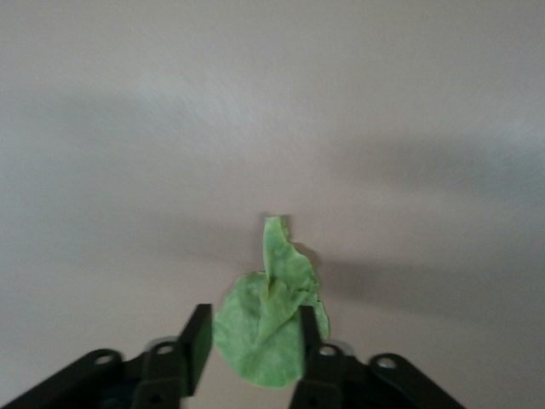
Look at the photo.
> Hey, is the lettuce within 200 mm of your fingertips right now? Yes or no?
Yes
